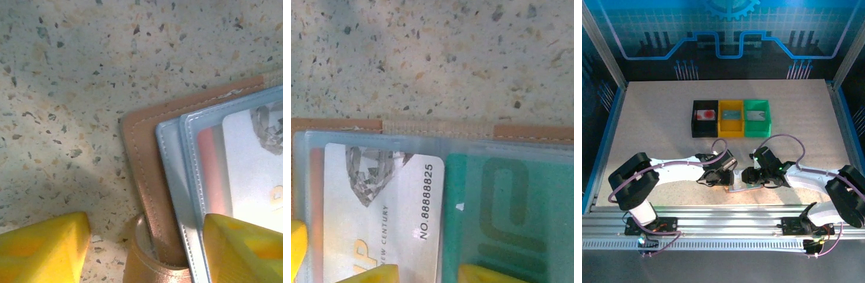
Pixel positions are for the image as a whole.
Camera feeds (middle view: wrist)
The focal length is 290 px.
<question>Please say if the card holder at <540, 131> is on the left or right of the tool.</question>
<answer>right</answer>
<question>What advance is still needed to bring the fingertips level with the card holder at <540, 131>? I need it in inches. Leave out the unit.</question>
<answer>0.4</answer>
